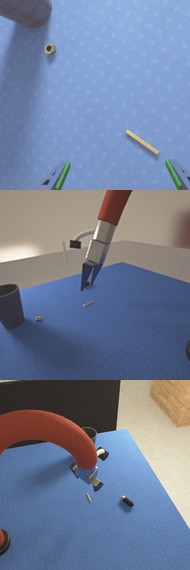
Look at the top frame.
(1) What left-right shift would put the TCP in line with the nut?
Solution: left: 0.093 metres
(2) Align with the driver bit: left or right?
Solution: right
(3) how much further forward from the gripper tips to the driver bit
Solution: 0.058 metres
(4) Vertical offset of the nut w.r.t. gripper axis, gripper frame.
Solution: up: 0.089 metres
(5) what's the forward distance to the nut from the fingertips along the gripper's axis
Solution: 0.123 metres
